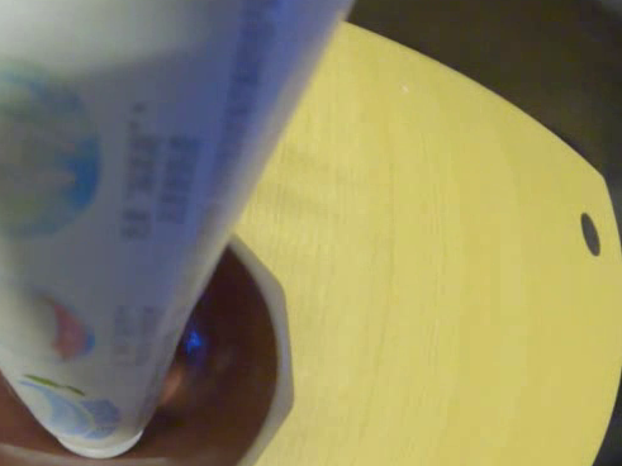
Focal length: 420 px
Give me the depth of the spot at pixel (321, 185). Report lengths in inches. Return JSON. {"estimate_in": 10.2}
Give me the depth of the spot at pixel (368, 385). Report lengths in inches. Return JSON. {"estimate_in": 9.0}
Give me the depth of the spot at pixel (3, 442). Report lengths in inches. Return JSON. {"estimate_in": 2.2}
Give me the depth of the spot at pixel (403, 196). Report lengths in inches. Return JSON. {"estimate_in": 11.4}
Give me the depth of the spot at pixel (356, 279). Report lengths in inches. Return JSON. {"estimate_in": 9.8}
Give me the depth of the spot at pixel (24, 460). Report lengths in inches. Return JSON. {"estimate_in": 2.2}
